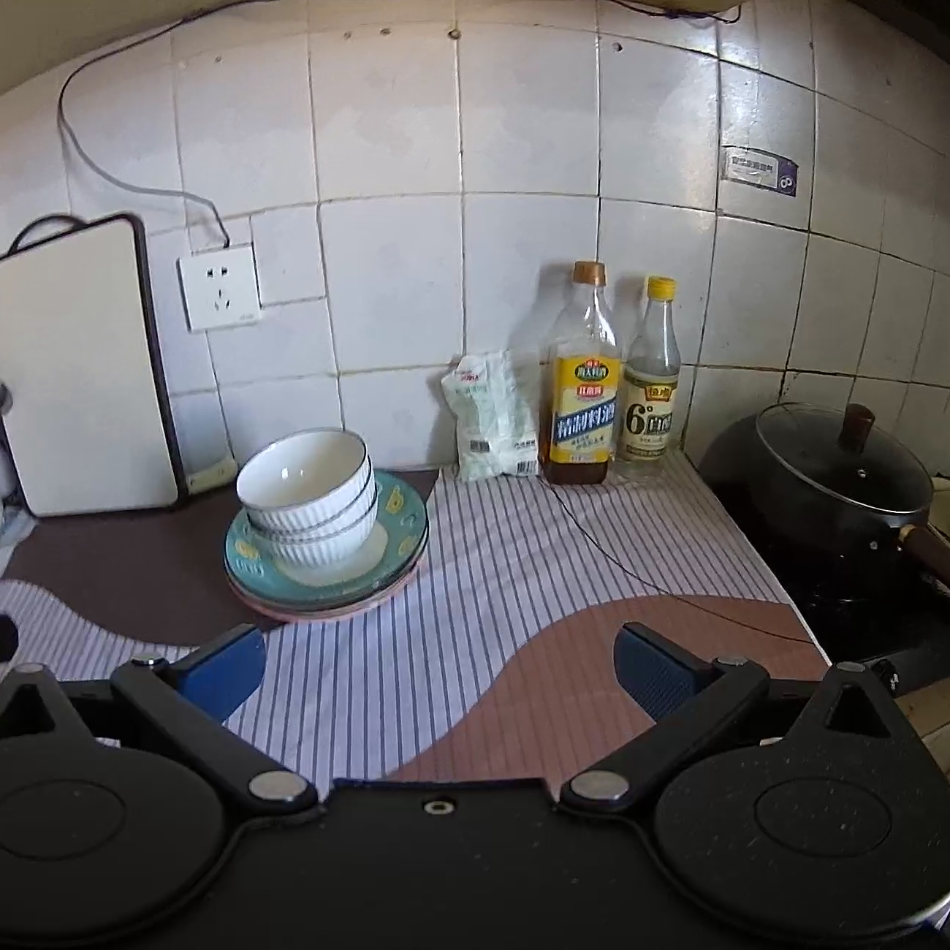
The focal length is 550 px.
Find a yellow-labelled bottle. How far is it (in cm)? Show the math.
Location: (582, 377)
Endpoints: (546, 370), (619, 376)
Size in pixels = sqrt((619 - 546)^2 + (376 - 370)^2) = 73 px
True size ≈ 8.2 cm
Depth = focal length * true size / size in pixels = 550 * 8.2 / 73 = 61.8 cm
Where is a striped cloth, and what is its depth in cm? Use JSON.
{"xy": [358, 694], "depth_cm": 44.2}
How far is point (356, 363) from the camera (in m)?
0.614
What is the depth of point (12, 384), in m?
0.525
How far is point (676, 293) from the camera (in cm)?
58.1
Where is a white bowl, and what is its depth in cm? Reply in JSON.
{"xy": [305, 476], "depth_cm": 49.4}
